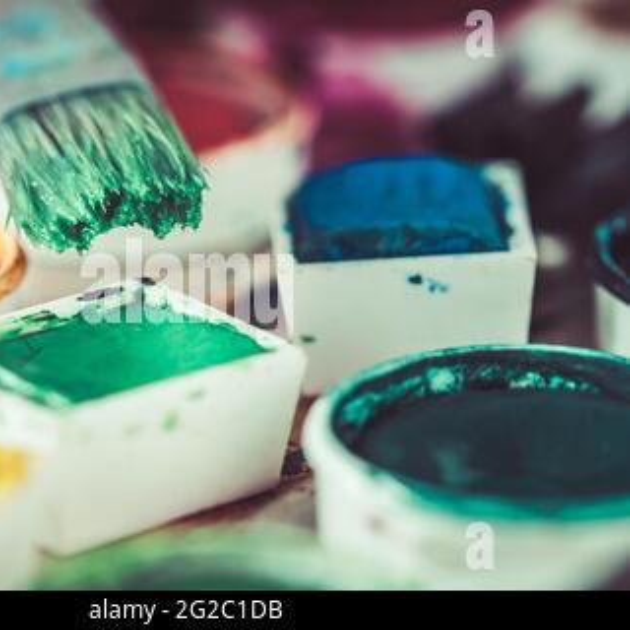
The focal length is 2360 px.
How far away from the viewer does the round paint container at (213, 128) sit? Depth: 23.8 cm.
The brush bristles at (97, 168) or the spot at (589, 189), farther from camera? The spot at (589, 189) is the more distant one.
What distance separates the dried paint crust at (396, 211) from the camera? It's about 20.6 cm away.
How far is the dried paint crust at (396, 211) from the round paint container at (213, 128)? About 3.7 cm, straight-line.
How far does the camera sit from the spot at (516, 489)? Depth: 17.1 cm.
